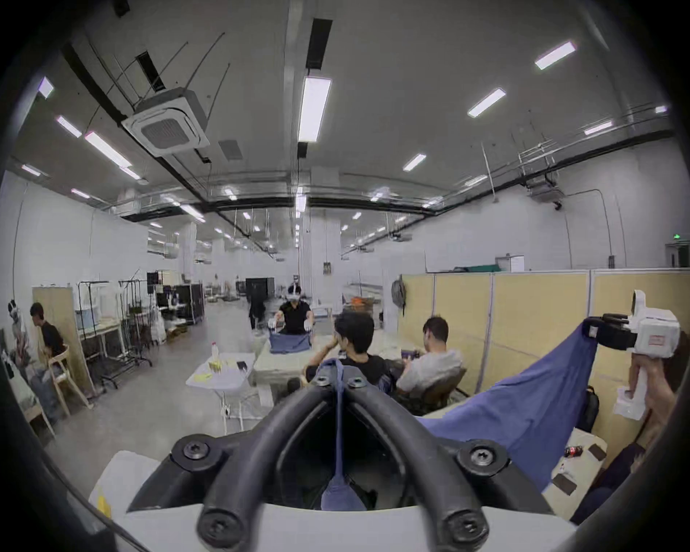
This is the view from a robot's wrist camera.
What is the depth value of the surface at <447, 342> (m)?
Roughly 2.25 m

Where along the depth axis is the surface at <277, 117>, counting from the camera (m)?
Roughly 3.84 m

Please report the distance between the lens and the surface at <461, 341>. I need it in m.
Roughly 2.02 m

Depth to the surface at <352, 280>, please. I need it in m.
Roughly 7.60 m

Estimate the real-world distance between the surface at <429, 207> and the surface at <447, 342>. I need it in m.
Roughly 6.44 m

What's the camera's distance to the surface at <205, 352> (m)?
Roughly 3.30 m

